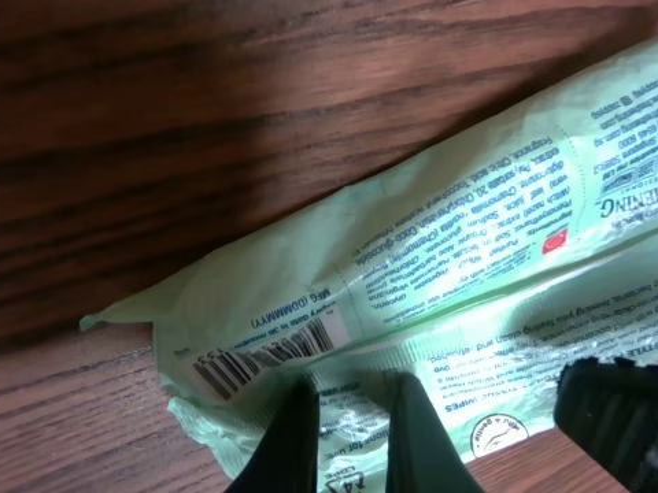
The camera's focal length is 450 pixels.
Operator: Next: point (583,334) or point (218,58), which is closer to the camera?
Robot: point (218,58)
Operator: Give me the range from the camera to point (558,230).
Robot: 8.4 centimetres
Operator: Give an estimate of the distance between point (47,377) and point (575,323).
Robot: 10.8 centimetres
Operator: What is the depth value of point (47,377)?
Robot: 8.5 centimetres
Operator: Checking: how far is point (575,323) from my camera right now?
Robot: 9.6 centimetres
